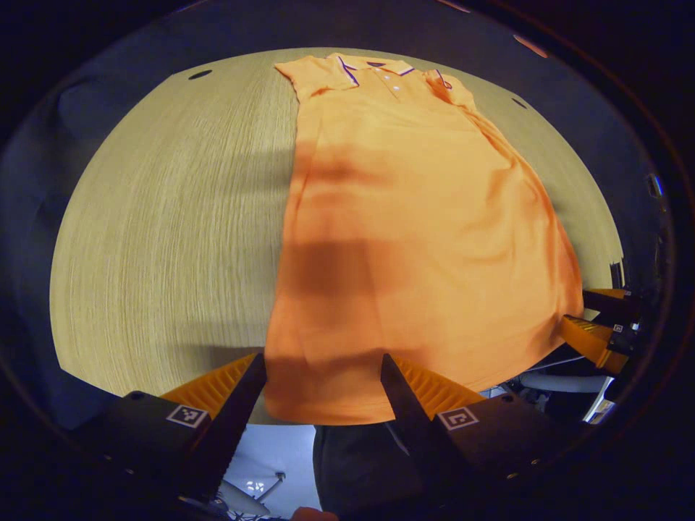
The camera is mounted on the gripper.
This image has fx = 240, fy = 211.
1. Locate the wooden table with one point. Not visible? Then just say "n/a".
(172, 232)
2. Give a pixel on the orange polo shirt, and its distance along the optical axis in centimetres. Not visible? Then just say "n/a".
(411, 218), 17.4 centimetres
